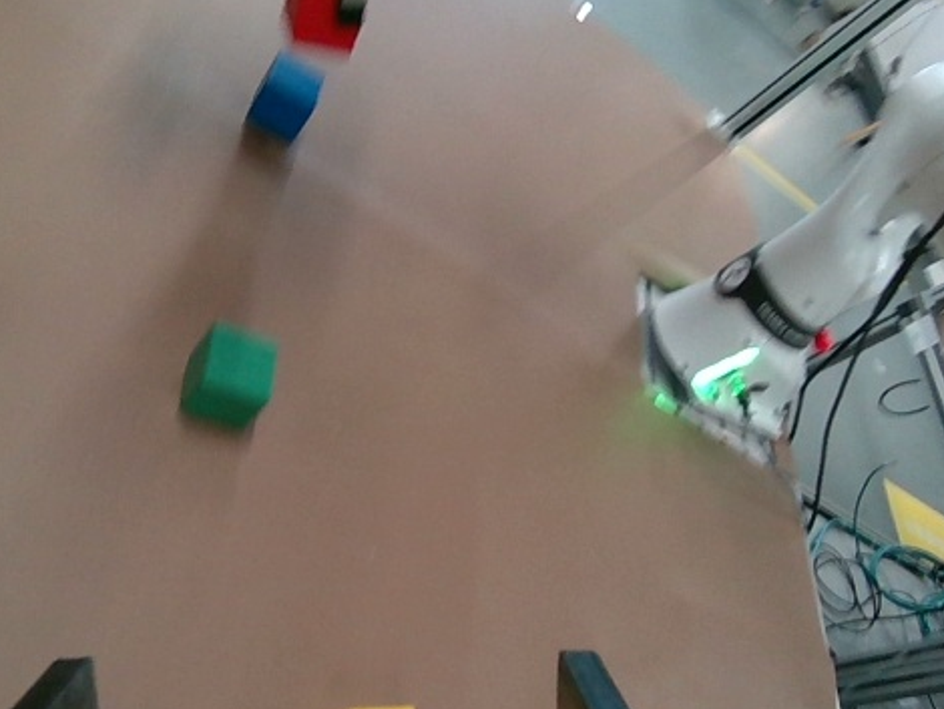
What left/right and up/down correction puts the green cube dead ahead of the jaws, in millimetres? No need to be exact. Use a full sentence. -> For the TCP to aim directly at the green cube, the required in-plane correction is 92mm left and 29mm up.
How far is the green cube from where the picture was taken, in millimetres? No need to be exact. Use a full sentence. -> The estimated depth of the green cube from the camera is 528mm.
